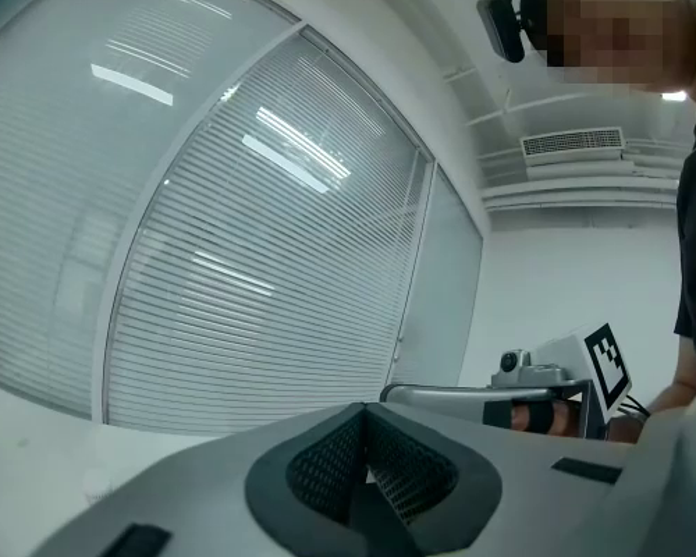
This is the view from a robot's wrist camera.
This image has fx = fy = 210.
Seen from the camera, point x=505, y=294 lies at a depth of 161 cm.
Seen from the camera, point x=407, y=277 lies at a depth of 103 cm.
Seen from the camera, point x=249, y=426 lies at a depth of 54 cm.
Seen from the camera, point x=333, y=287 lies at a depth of 77 cm.
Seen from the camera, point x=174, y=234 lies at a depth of 46 cm.
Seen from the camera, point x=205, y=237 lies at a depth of 51 cm.
